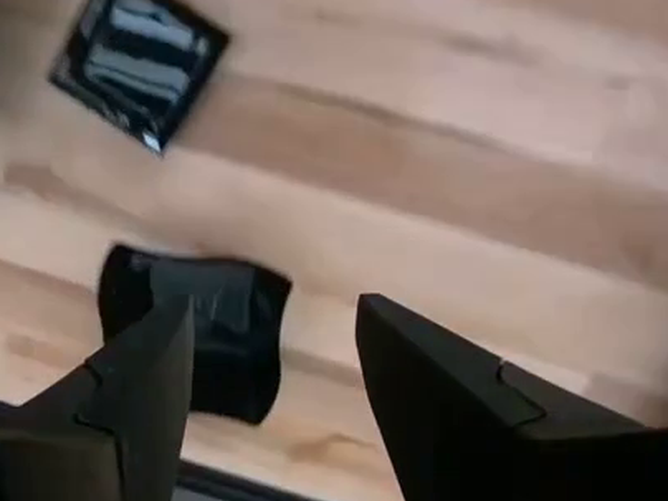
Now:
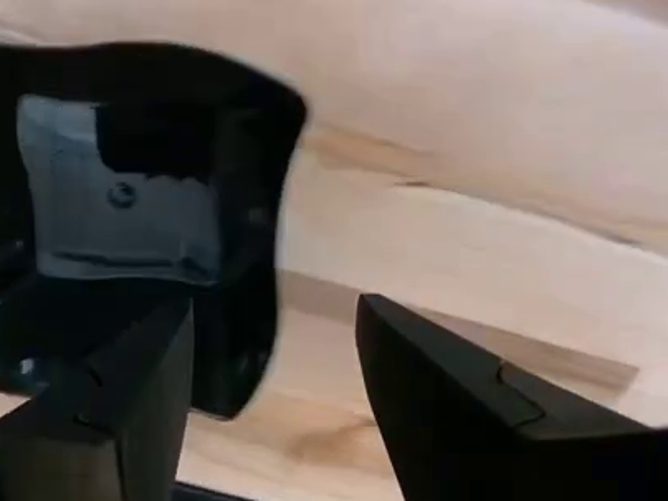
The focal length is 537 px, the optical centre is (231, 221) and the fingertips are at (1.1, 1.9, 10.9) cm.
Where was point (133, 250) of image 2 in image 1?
[207, 335]
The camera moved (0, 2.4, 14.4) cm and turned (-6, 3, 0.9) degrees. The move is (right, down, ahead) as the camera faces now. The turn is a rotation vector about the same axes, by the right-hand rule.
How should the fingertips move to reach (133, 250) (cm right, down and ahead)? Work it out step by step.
In image 1: (207, 335)
Lens distortion: small
With the camera's turn undone = (207, 335) rotated by (6, -3, -0.9) degrees = (181, 278)
Shift in x = 181 - 133 = 48 px
Pixels from centre = 181 - 231 = -50 px
Depth = (focal length × move right - pixels from centre × move ahead) / shift = (537 × 0 - (-50) × 14.4) / 48 = (0 - (-720)) / 48 = 720 / 48 = 15.0 cm
Right of the camera = (x - centre x) × depth / focal length = (133 - 231) × 15.0 / 537 = -2.7 cm
Down from the camera = (y - centre y) × depth / focal length = (250 - 221) × 15.0 / 537 = 0.8 cm
From the fingertips = (right, down, depth) - fingertips = (-2.7, 0.8, 15.0) - (1.1, 1.9, 10.9) = (-3.8, -1.1, 4.1) cm
Between the fingers? no
